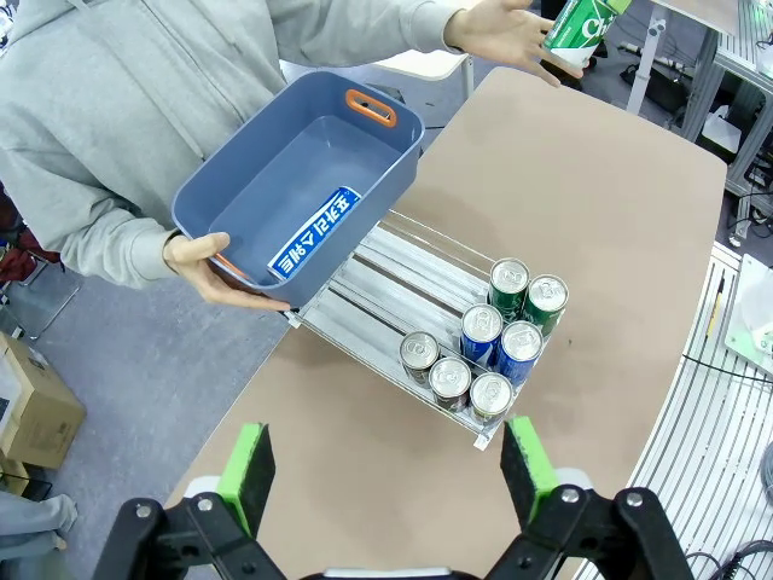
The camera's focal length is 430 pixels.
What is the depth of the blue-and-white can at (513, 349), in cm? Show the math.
Physical size ≈ 4.9 cm
Edges: (500, 343), (536, 361)
Size in the image = sqrt((536 - 500)^2 + (361 - 343)^2) = 40 px
Distance from the camera = focal length * physical size / size in the image = 430 * 4.9 / 40 = 52.7 cm
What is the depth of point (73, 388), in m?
1.770
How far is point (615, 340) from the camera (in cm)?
62.5
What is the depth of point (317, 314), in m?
0.722
